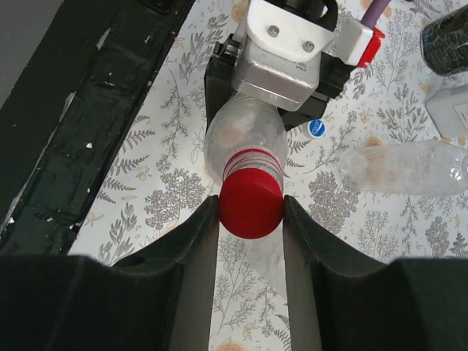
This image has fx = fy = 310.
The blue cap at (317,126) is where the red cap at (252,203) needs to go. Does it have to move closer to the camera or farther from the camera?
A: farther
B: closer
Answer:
A
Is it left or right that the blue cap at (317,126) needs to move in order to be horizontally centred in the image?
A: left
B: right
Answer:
A
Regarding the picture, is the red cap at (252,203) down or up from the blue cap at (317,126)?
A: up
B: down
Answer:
B
